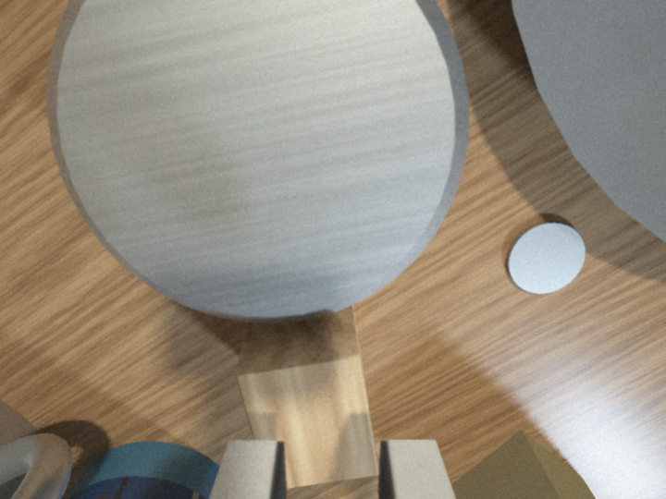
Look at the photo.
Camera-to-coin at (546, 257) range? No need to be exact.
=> ~139 millimeters.
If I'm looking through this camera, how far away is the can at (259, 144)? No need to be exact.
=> ~92 millimeters.
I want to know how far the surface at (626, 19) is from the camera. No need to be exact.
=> ~109 millimeters.
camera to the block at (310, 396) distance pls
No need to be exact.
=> ~107 millimeters.
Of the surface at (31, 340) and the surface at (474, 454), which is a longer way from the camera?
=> The surface at (474, 454).
